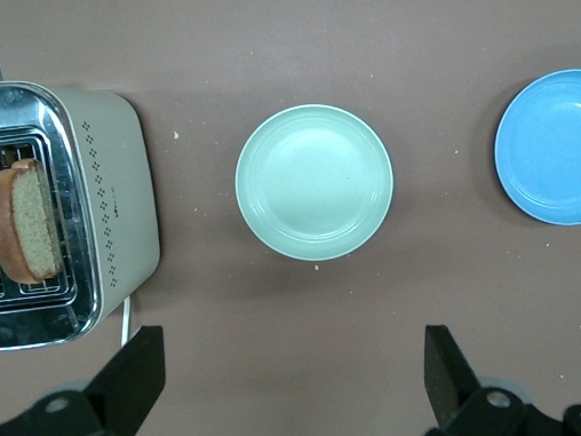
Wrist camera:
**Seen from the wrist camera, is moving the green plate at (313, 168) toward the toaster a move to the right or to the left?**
left

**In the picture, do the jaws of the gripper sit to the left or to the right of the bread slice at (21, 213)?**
right

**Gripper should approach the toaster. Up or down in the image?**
up

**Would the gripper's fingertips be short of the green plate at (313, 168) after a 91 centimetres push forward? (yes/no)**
no

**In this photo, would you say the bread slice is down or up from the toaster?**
down

